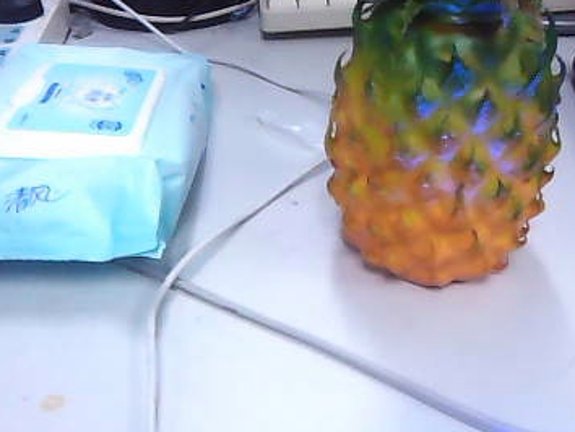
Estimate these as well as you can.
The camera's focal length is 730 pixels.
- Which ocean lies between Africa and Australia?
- The Indian Ocean
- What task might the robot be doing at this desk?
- Possibly picking up a tabletop object
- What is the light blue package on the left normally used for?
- It holds wipes used for cleaning hands or surfaces.
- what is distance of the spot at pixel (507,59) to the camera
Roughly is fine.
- Roughly 28 centimetres from the viewpoint.
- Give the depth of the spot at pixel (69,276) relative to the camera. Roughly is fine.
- I'd say 36 centimetres.
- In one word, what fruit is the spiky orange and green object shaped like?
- Pineapple
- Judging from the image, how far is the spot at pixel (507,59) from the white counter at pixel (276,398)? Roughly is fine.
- The distance is about 16 centimetres.
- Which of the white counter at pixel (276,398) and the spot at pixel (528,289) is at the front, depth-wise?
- It's the white counter at pixel (276,398).
